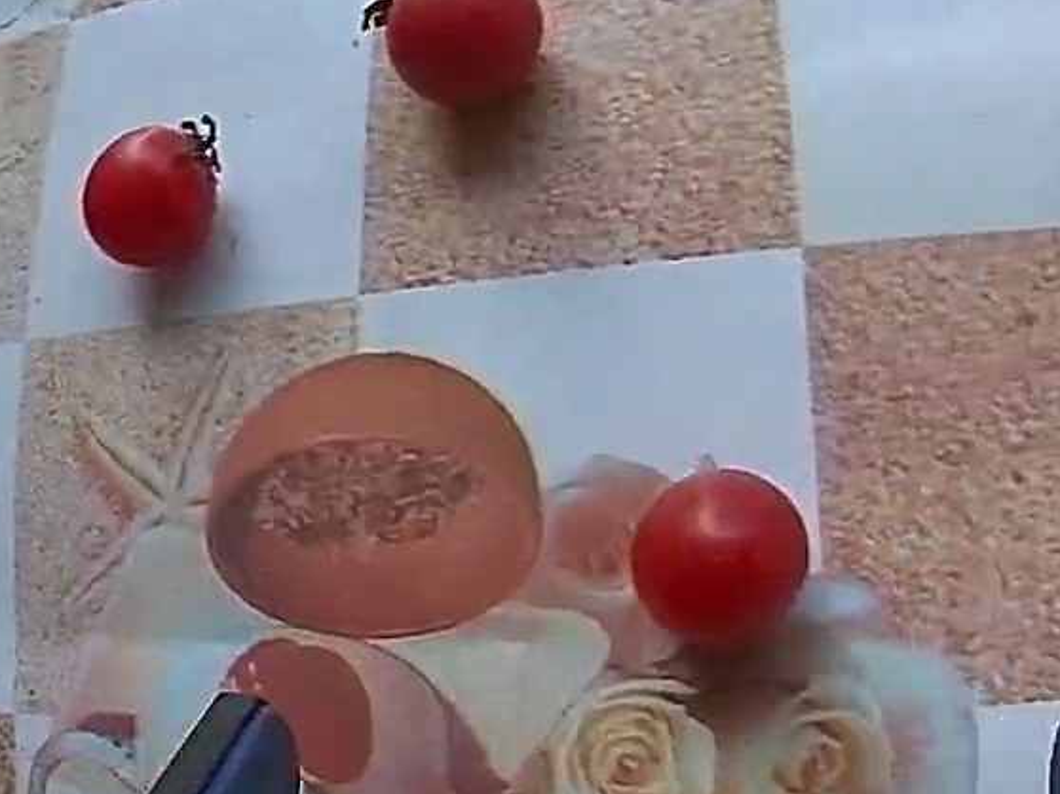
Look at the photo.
- Quick check: width of the red tomato, in inches?
- The red tomato: about 0.8 in.
- From this vantage point, how far off is the red tomato, in inches?
- It's roughly 5.3 in from the lens.
